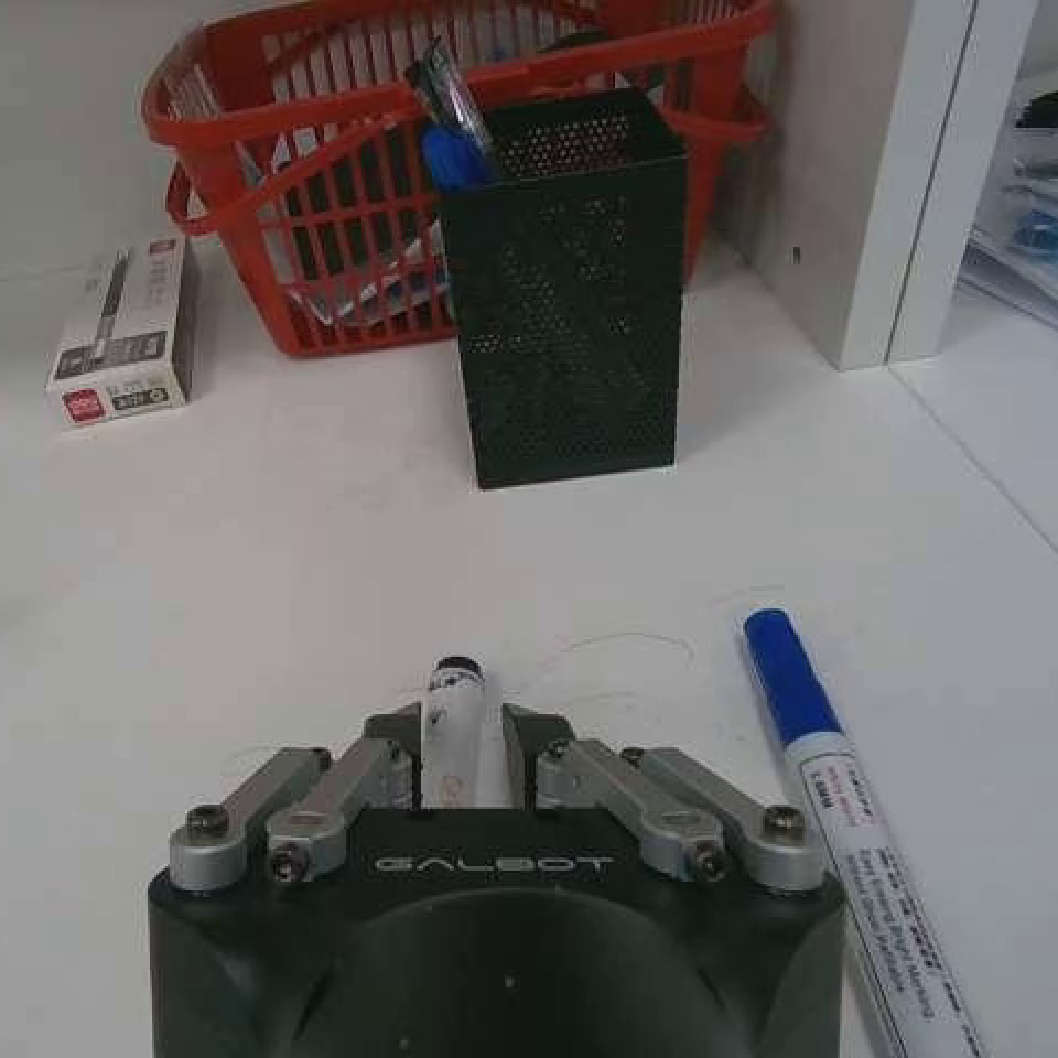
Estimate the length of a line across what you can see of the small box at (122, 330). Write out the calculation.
Real size ≈ 6.3 cm
Edges: (64, 327), (193, 334)
Size in pixels = √((193 − 64)² + (334 − 327)²) = 129 px
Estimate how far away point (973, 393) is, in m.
0.314
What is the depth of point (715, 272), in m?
0.405
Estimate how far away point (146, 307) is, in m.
0.416
